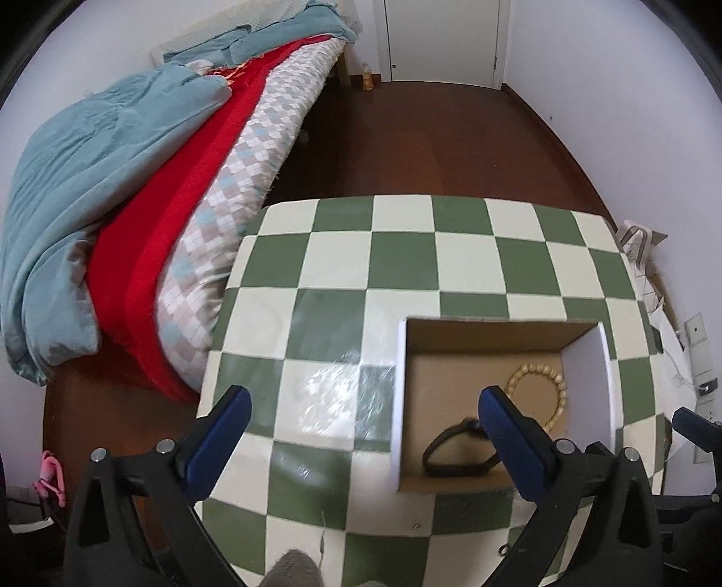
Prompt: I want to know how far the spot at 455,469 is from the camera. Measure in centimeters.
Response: 19.8 centimeters.

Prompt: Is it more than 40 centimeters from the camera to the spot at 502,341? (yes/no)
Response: No.

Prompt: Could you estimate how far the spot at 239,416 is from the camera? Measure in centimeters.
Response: 9.5 centimeters.

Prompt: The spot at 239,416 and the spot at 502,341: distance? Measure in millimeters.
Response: 208 millimeters.

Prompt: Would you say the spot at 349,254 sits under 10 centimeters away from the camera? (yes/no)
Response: No.

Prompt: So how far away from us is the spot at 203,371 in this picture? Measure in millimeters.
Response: 318 millimeters.

